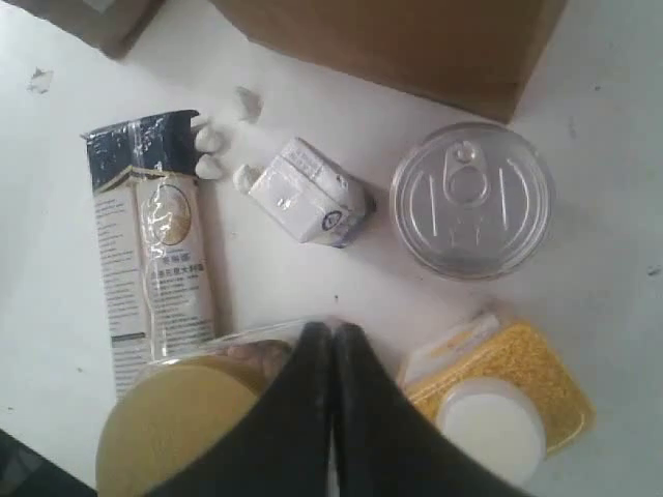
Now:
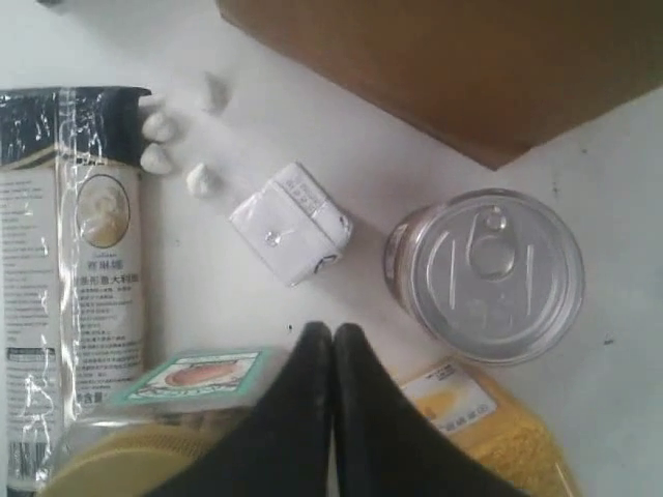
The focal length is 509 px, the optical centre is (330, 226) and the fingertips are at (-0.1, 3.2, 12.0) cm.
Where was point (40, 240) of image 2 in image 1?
[126, 246]
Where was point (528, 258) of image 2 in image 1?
[501, 179]
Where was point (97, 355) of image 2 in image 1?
[177, 334]
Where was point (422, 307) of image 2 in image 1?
[407, 239]
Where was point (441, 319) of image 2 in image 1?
[427, 247]
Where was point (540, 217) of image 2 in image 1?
[505, 141]
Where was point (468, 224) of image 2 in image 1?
[440, 160]
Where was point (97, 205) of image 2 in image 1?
[165, 210]
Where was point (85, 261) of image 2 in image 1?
[160, 257]
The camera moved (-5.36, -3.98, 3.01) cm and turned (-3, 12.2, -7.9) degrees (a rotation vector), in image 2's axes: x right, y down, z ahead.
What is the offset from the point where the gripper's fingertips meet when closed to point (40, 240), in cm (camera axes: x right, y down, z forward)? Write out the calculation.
In image 1: (126, 246)
Lens distortion: small
Corrected for the turn = (126, 246) rotated by (3, -12.2, 7.9) degrees = (-13, 180)
Disparity in y = 180 − 240 = -60 px
Pixels from centre = 180 − 226 = -46 px
Depth = (focal length × move down − pixels from centre × move ahead) / disparity = (509 × (-3.98) − (-46) × 3.01) / (-60) = (-2025.82 − (-138.46)) / (-60) = -1887.36 / (-60) = 31.5 cm
Right of the camera ≈ -17.7 cm
Down from the camera ≈ 0.8 cm
From the fingertips = (right, down, depth) − fingertips = (-17.7, 0.8, 31.5) − (-0.1, 3.2, 12.0) = (-17.6, -2.4, 19.5) cm
Between the fingers? no
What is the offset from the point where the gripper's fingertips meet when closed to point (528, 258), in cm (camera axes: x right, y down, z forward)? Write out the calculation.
In image 1: (501, 179)
Lens distortion: small
Corrected for the turn = (501, 179) rotated by (3, -12.2, 7.9) degrees = (394, 171)
Disparity in x = 394 − 528 = -134 px
Pixels from centre = 394 − 330 = 64 px
Depth = (focal length × move right − pixels from centre × move ahead) / disparity = (509 × (-5.36) − 64 × 3.01) / (-134) = (-2728.24 − 192.64) / (-134) = -2920.88 / (-134) = 21.8 cm
Right of the camera = (x − centre x) × depth / focal length = (528 − 330) × 21.8 / 509 = 8.5 cm
Down from the camera = (y − centre y) × depth / focal length = (258 − 226) × 21.8 / 509 = 1.4 cm
From the fingertips = (right, down, depth) − fingertips = (8.5, 1.4, 21.8) − (-0.1, 3.2, 12.0) = (8.6, -1.8, 9.8) cm
Between the fingers? no
